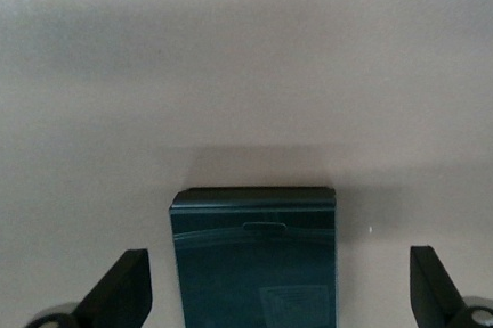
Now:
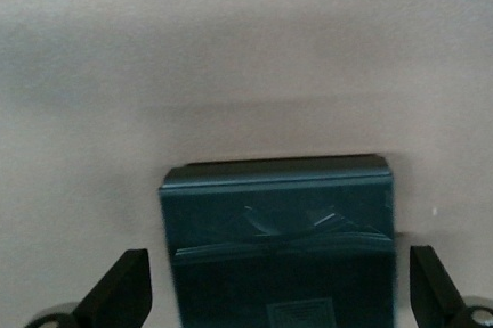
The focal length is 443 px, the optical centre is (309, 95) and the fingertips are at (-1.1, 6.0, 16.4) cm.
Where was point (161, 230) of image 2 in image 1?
[166, 236]
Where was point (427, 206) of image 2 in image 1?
[364, 226]
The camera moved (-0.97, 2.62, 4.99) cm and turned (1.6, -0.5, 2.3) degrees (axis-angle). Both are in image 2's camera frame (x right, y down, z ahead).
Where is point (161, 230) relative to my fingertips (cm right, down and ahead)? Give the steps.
In image 1: (166, 236)
Lens distortion: small
Corrected for the turn = (166, 236) rotated by (-1.6, 0.5, -2.3) degrees = (175, 255)
Shift in y = 255 - 230 = 25 px
Pixels from centre = 255 - 95 = 160 px
Depth = (focal length · move down - pixels from centre · move ahead) / shift = (443 · 2.62 - 160 · 4.99) / 25 = (1160.66 - 798.4) / 25 = 362.26 / 25 = 14.5 cm
Right of the camera = (x - centre x) · depth / focal length = (161 - 309) · 14.5 / 443 = -4.8 cm
Down from the camera = (y - centre y) · depth / focal length = (230 - 95) · 14.5 / 443 = 4.4 cm
From the fingertips = (right, down, depth) - fingertips = (-4.8, 4.4, 14.5) - (-1.1, 6.0, 16.4) = (-3.7, -1.6, -1.9) cm
Between the fingers? maybe
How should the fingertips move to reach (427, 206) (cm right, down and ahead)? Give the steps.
In image 1: (364, 226)
Lens distortion: small
Corrected for the turn = (364, 226) rotated by (-1.6, 0.5, -2.3) degrees = (374, 237)
Shift in x = 374 - 427 = -53 px
Pixels from centre = 374 - 309 = 65 px
Depth = (focal length · move right - pixels from centre · move ahead) / shift = (443 · (-0.97) - 65 · 4.99) / (-53) = (-429.71 - 324.35) / (-53) = -754.06 / (-53) = 14.2 cm
Right of the camera = (x - centre x) · depth / focal length = (427 - 309) · 14.2 / 443 = 3.8 cm
Down from the camera = (y - centre y) · depth / focal length = (206 - 95) · 14.2 / 443 = 3.6 cm
From the fingertips = (right, down, depth) - fingertips = (3.8, 3.6, 14.2) - (-1.1, 6.0, 16.4) = (4.9, -2.4, -2.2) cm
Between the fingers? no
